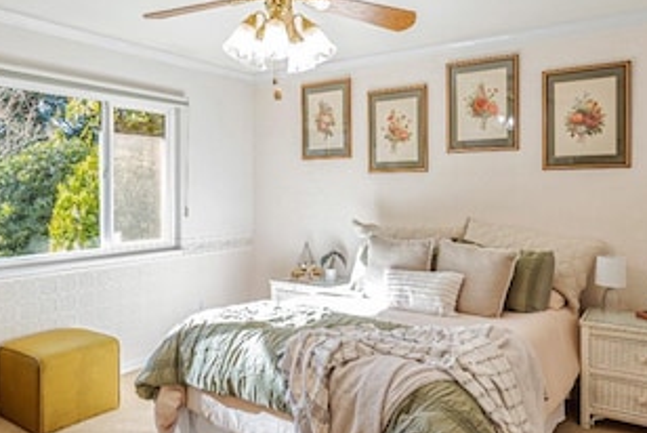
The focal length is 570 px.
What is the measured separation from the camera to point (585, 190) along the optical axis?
3739 mm

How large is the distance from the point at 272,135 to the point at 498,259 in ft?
8.31

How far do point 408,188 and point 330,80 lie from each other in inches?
45.2

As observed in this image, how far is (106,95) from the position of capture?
156 inches

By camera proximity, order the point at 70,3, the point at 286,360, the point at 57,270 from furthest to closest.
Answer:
1. the point at 57,270
2. the point at 70,3
3. the point at 286,360

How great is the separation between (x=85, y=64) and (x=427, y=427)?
3.23 meters

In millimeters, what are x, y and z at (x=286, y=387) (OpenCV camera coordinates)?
(-157, 693, 2416)

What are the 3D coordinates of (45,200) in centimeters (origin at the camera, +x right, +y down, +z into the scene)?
(-187, -12, 376)

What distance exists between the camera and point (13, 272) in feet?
11.5

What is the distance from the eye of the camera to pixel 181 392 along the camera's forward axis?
288 centimetres

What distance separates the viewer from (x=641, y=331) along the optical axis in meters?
3.15

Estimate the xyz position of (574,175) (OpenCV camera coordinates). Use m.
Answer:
(1.63, -0.28, 3.77)

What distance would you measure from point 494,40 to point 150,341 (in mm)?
3357

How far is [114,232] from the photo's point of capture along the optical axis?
165 inches

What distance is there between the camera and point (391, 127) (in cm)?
450

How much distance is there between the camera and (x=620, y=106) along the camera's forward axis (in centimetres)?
357

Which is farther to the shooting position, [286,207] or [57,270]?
[286,207]

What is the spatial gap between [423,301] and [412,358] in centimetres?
110

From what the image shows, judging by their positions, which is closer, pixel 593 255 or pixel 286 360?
pixel 286 360

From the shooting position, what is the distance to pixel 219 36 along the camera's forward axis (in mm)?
3876

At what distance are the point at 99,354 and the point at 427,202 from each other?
8.20ft

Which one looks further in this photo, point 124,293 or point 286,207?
point 286,207

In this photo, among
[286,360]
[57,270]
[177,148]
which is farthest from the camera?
[177,148]
